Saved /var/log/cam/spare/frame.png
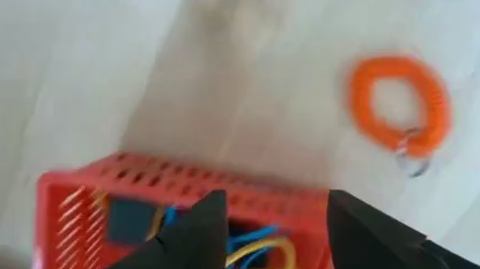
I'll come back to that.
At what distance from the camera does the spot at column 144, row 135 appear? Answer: 7.7 inches
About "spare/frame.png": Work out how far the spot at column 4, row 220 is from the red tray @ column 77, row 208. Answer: 2.9 inches
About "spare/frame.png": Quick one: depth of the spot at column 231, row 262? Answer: 7.0 inches
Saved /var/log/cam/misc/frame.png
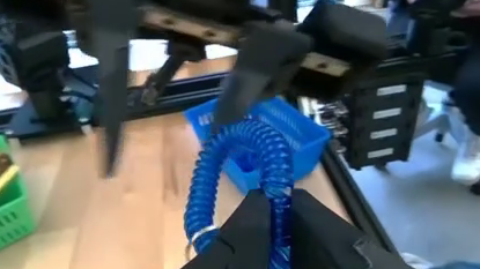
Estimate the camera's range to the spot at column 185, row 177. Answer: 18.1 inches
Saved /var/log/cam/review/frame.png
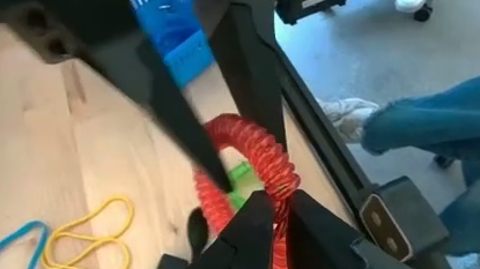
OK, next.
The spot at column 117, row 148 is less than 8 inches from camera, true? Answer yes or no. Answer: no
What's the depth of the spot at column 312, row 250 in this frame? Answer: 2.9 inches
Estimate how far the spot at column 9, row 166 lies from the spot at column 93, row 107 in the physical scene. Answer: 3.7 inches
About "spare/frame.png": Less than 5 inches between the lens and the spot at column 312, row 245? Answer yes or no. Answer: no
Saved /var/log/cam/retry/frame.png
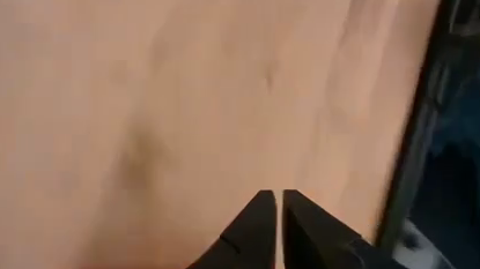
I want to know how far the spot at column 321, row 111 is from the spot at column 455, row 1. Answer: 6.9 inches
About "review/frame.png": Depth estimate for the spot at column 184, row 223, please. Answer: 11.7 inches
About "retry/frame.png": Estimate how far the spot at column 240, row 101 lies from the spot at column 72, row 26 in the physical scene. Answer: 5.1 inches
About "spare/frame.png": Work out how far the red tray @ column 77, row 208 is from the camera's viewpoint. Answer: 6.7 inches
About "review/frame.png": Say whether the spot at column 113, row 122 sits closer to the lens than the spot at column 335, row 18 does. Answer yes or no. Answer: yes
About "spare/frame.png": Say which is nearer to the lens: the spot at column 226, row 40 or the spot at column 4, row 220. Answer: the spot at column 226, row 40
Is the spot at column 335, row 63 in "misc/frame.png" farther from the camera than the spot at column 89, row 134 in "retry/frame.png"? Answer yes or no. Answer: no
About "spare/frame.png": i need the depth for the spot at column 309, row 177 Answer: 8.0 inches
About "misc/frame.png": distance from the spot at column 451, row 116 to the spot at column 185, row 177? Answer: 58.9 inches
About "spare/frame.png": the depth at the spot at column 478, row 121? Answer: 7.5 inches
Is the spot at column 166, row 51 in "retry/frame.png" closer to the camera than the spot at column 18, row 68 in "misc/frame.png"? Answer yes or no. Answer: yes
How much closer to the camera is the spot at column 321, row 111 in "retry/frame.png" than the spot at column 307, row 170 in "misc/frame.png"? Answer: 4.1 inches
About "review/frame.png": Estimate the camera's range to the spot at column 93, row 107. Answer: 14.7 inches
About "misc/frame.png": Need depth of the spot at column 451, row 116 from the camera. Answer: 62.6 inches
